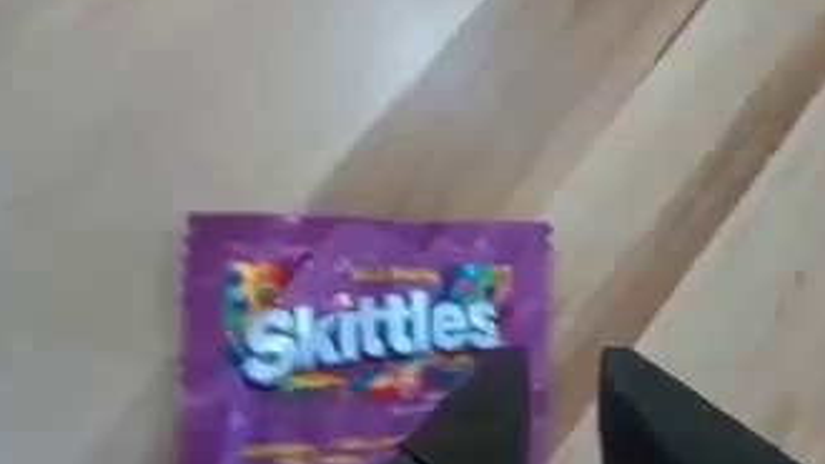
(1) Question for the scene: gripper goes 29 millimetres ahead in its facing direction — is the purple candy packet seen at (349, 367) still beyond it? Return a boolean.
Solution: true
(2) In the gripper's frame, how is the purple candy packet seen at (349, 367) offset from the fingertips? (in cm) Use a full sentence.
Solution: Shift 4.3 centimetres to the left, 3.1 centimetres down and 6.3 centimetres forward.
